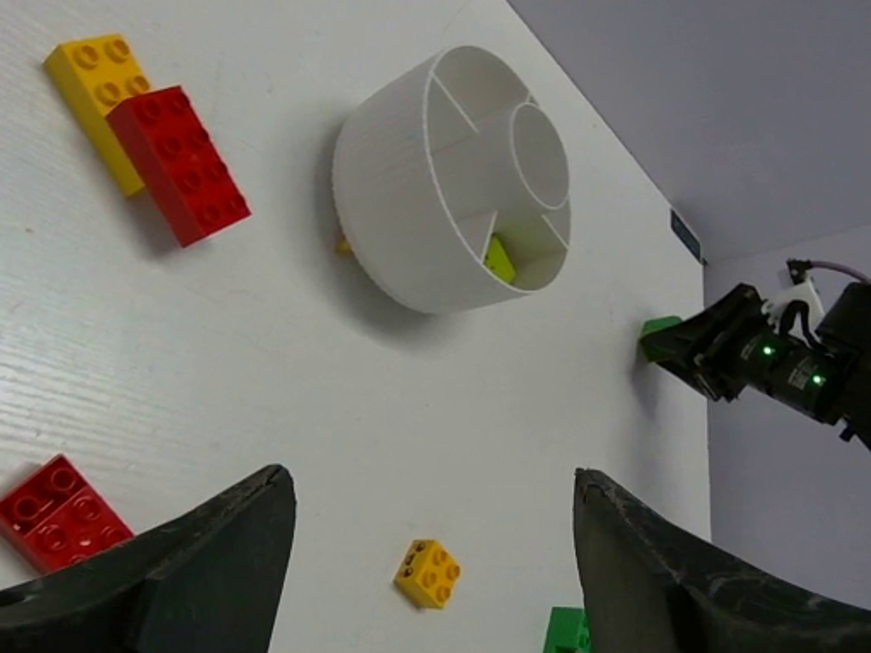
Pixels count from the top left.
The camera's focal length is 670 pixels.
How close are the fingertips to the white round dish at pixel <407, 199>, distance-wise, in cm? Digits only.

24.4

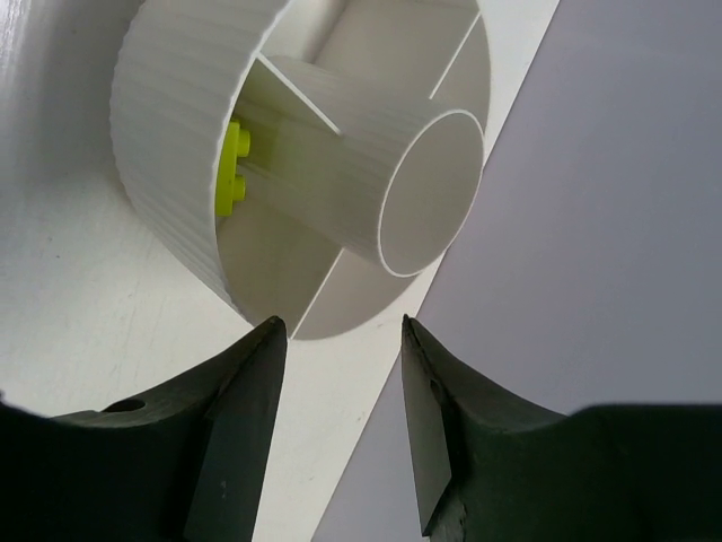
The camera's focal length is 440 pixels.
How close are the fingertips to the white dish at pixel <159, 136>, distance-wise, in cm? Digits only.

8.2

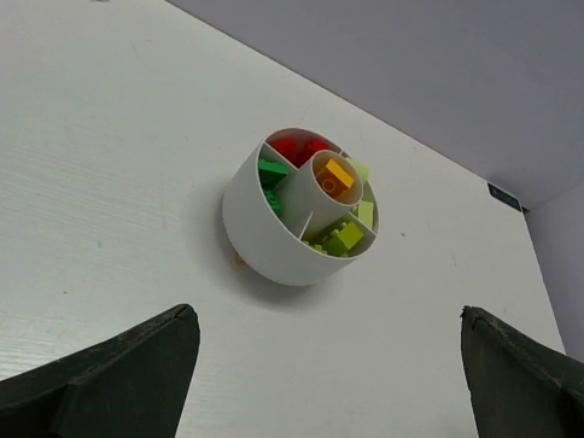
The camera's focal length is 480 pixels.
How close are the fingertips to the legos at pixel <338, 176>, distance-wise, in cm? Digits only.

32.7

